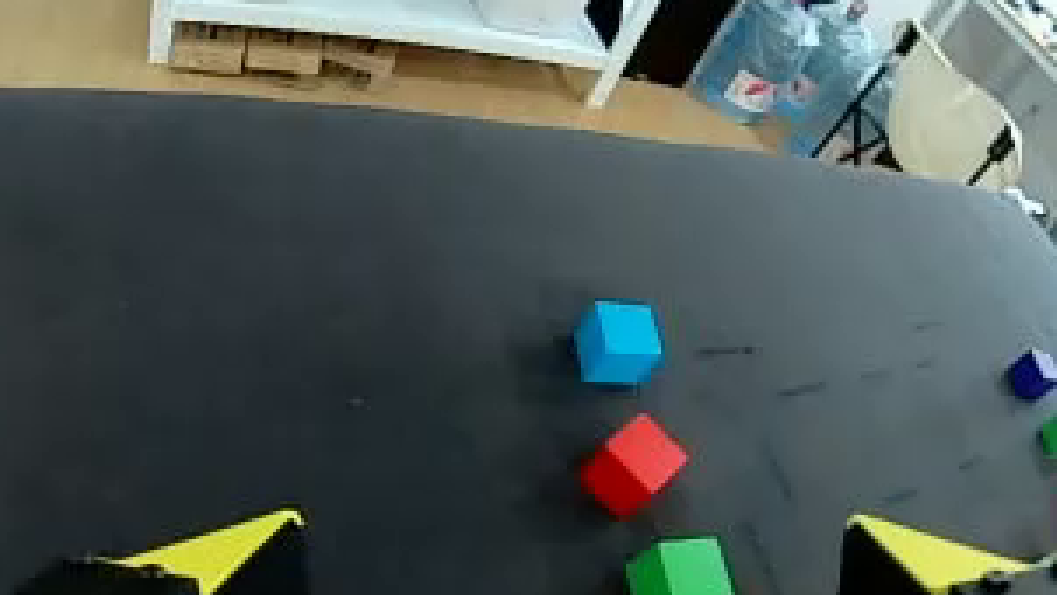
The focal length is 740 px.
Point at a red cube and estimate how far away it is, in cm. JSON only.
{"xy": [635, 460], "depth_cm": 30.3}
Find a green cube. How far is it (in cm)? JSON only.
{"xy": [684, 582], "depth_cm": 27.1}
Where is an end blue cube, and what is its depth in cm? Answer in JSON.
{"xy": [621, 344], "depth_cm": 34.7}
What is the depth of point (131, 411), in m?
0.25
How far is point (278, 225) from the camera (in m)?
0.34
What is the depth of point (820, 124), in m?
2.12
